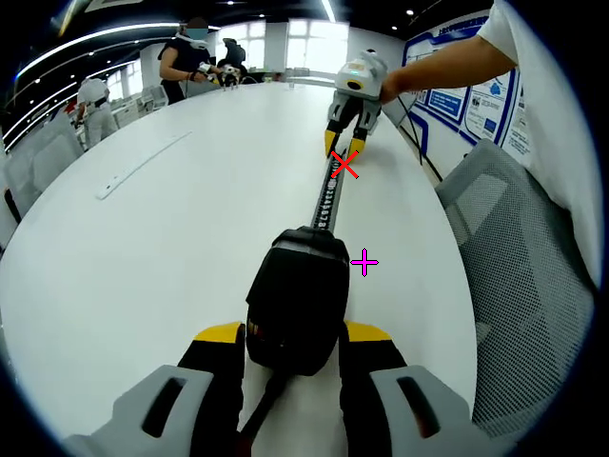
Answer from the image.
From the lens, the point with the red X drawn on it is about 33.6 centimetres away.
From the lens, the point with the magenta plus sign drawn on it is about 19.7 centimetres away.
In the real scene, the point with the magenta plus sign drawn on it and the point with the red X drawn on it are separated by 20.6 centimetres, point to point.
